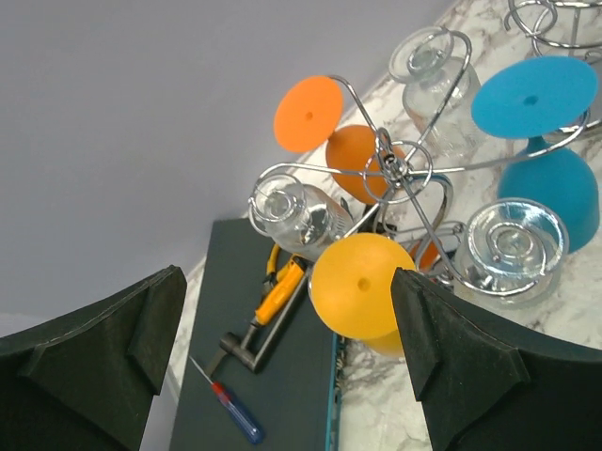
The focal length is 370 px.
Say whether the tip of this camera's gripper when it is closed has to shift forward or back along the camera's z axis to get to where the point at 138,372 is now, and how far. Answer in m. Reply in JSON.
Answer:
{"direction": "back", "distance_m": 0.041}

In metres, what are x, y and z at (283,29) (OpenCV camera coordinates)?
(-0.033, -0.325, 0.592)

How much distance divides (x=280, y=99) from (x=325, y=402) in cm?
51.5

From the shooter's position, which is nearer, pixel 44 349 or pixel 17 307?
pixel 44 349

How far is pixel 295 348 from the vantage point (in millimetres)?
582

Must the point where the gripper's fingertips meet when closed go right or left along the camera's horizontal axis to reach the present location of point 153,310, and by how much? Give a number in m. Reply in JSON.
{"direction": "left", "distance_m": 0.041}

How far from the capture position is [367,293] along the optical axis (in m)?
0.256

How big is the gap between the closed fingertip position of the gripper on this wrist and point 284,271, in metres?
0.477

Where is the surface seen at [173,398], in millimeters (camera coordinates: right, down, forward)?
(-259, 335, 725)

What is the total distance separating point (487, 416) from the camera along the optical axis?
0.073 m

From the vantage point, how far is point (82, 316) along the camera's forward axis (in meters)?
0.092

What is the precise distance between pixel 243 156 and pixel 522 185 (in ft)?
1.673

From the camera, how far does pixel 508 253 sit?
0.733 ft

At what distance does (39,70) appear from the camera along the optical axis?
45.2 cm

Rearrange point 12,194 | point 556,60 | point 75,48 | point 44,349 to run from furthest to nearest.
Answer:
point 12,194
point 75,48
point 556,60
point 44,349

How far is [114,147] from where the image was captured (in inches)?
21.95

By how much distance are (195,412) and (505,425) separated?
65.2cm

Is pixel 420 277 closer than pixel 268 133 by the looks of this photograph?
Yes

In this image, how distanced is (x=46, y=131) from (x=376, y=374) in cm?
58.1

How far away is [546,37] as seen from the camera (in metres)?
0.625

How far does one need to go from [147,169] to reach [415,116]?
45.0cm

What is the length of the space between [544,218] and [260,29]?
20.13 inches

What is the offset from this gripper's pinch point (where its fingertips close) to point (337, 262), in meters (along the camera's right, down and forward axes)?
(0.031, 0.005, 0.120)

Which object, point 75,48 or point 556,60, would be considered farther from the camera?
point 75,48

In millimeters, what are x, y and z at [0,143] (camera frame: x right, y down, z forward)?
(-395, -113, 474)

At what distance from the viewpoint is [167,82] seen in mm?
545

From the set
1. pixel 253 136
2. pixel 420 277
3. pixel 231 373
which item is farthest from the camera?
pixel 253 136
